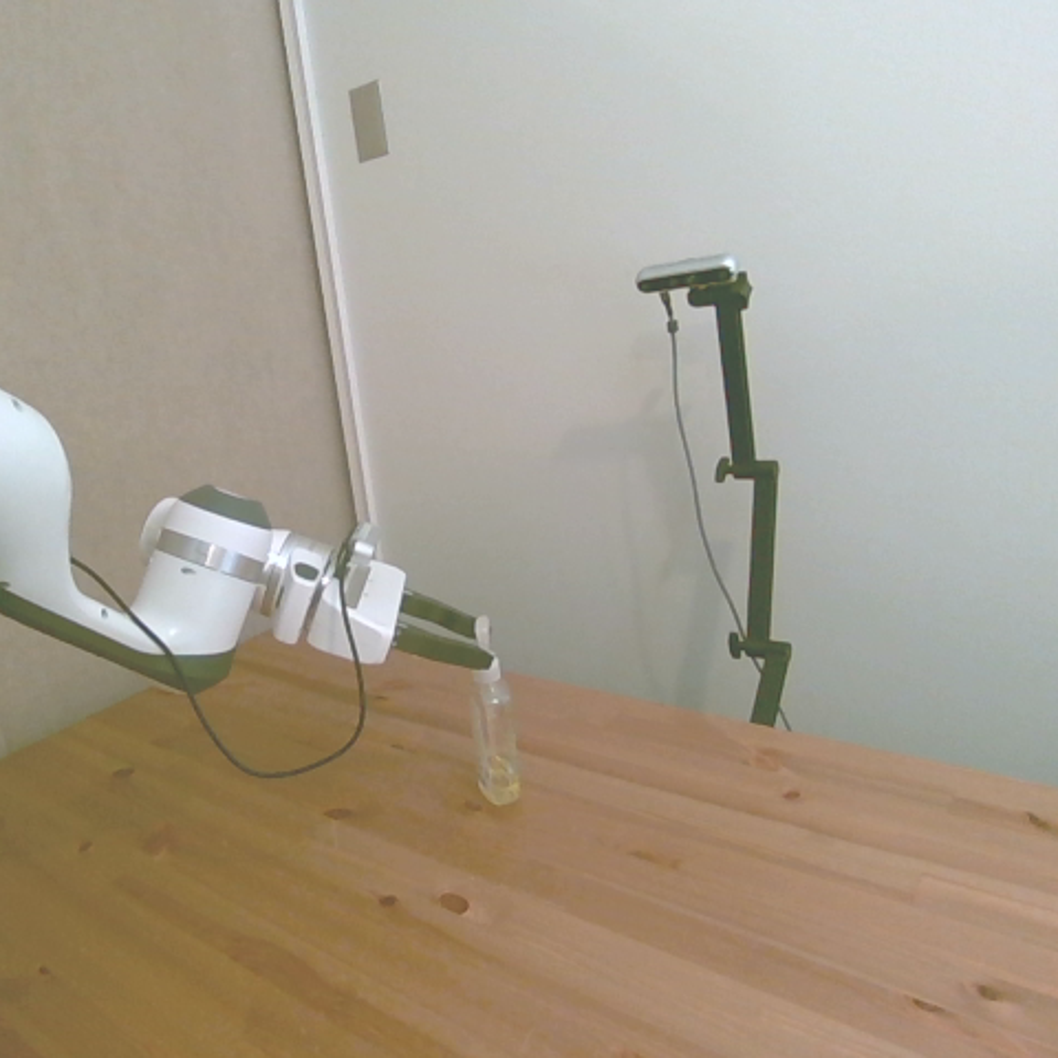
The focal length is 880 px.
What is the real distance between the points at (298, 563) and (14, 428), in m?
0.311
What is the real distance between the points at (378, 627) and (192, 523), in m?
0.183
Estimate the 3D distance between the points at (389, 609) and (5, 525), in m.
0.365
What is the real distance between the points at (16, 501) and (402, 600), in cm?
42.7
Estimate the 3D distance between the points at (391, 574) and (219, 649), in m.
0.241
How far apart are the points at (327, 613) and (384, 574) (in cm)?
15.8
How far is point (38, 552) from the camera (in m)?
0.596
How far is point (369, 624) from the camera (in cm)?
77.2
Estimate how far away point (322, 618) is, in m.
0.778
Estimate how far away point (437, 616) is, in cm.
90.5
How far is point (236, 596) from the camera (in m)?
0.747
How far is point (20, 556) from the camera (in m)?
0.588
